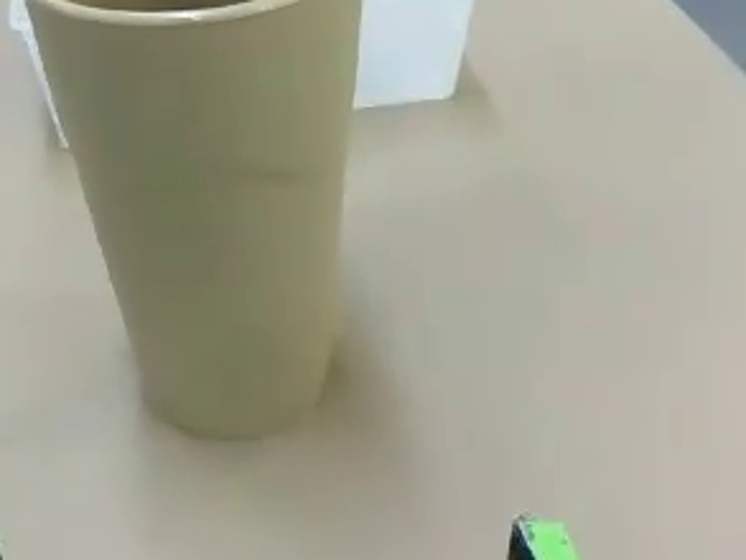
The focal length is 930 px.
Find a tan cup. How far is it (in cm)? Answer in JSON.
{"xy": [169, 98], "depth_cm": 20.4}
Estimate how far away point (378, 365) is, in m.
0.325
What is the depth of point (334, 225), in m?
0.262
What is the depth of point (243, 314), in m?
0.259
